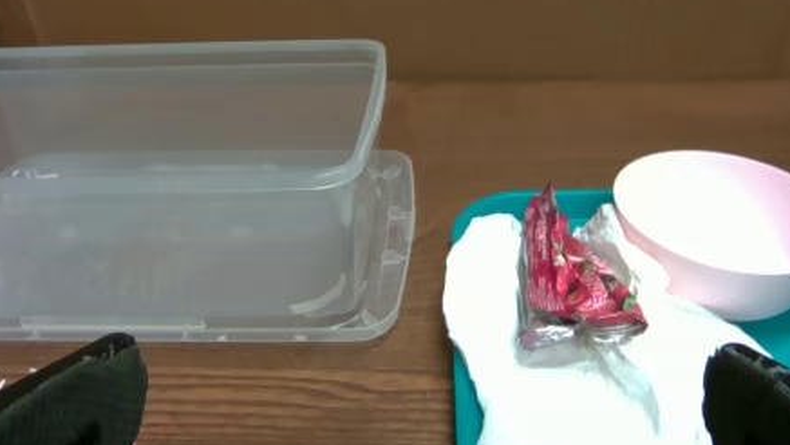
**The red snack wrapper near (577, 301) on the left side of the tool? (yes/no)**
no

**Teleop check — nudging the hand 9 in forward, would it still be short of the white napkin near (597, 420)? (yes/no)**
no

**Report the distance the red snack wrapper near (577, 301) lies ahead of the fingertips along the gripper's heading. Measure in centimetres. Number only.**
16.8

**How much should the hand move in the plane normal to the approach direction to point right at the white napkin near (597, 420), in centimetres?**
7.4 to the right, then 14.2 down

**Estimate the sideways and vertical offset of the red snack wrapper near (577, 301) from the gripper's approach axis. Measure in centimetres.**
7.7 to the right, then 12.6 down

